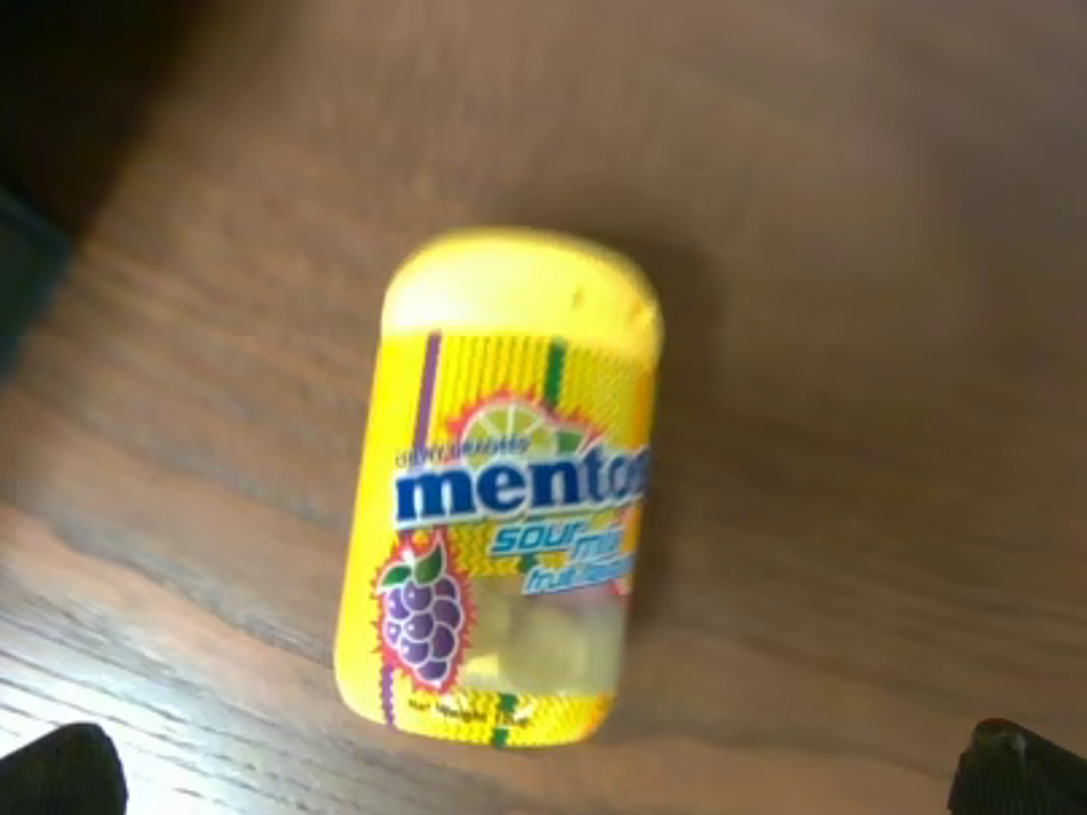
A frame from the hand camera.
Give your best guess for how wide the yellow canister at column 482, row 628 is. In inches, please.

2.1 inches.

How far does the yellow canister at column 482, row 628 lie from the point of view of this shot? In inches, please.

6.0 inches.

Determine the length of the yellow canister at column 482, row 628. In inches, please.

3.7 inches.

